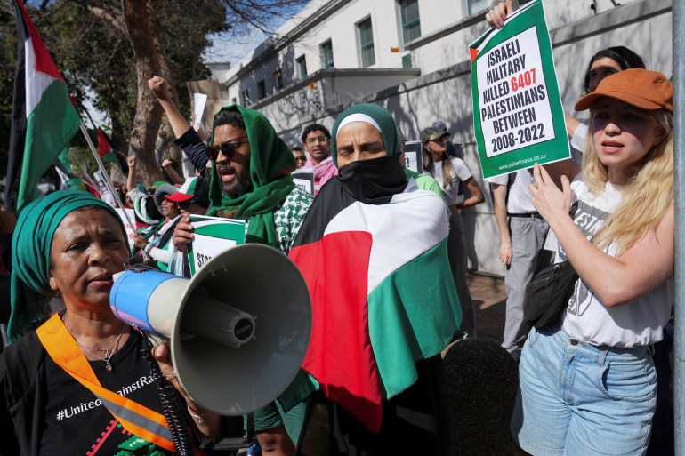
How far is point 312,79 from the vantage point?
41.6 feet

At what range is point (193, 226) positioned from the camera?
2395mm

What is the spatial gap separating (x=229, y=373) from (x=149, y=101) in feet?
26.7

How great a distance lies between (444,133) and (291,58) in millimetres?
15914

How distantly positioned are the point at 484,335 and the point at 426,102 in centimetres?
385

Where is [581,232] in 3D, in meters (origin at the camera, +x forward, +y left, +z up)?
(1.74, -0.82, -0.02)

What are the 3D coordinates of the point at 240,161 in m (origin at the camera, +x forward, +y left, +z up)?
(2.54, 0.51, 0.33)

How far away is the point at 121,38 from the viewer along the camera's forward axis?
46.4ft

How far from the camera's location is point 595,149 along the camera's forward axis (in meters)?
1.82

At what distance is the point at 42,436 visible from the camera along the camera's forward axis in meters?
1.58

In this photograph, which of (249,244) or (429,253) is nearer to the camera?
(249,244)

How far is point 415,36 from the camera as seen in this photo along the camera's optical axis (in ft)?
45.2

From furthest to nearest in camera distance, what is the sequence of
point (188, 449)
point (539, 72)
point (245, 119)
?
point (245, 119) > point (539, 72) > point (188, 449)

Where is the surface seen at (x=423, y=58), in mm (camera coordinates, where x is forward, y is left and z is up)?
(12188, -1933, 4079)

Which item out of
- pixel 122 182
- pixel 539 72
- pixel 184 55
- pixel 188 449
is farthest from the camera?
pixel 184 55

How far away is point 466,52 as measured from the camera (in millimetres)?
10375

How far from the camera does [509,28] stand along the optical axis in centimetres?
205

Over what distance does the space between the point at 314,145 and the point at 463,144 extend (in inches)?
99.7

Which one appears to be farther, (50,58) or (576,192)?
(50,58)

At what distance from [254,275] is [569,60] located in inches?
203

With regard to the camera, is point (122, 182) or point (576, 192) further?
point (122, 182)

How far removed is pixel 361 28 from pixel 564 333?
15582 mm

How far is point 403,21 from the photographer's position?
14039mm
